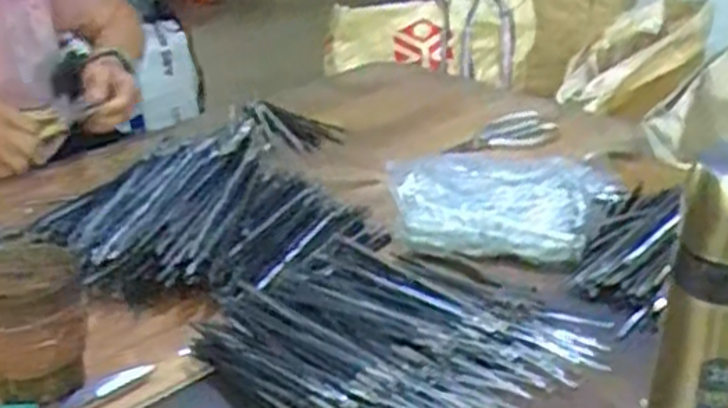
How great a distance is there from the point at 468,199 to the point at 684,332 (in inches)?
15.35

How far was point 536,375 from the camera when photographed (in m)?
0.699

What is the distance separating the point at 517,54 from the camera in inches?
73.02

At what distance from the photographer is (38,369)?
2.194 feet

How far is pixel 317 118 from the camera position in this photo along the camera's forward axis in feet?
3.969

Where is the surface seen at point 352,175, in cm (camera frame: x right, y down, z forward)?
(-1.4, -3.3, 106.1)

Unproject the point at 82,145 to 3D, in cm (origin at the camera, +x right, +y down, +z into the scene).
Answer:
(-33.1, -6.9, 107.8)

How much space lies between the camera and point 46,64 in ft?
3.749

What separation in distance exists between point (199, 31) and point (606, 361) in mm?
1845

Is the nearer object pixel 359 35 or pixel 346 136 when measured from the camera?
pixel 346 136

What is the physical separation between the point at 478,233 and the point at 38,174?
0.503 m

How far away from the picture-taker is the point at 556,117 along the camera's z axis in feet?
4.164

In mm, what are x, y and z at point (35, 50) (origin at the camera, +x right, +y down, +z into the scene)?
(-396, -185, 1107)

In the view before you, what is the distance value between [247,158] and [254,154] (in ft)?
0.075

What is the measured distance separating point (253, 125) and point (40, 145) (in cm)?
24.1

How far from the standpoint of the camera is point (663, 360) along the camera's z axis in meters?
0.573

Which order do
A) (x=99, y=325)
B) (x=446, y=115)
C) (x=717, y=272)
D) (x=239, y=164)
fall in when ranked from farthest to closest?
1. (x=446, y=115)
2. (x=239, y=164)
3. (x=99, y=325)
4. (x=717, y=272)

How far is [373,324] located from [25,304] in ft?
0.848

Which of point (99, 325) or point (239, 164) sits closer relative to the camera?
point (99, 325)

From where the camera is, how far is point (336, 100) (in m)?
1.247

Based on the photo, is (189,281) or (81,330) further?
(189,281)

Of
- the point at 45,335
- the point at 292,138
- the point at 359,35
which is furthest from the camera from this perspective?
the point at 359,35

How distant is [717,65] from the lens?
57.61 inches
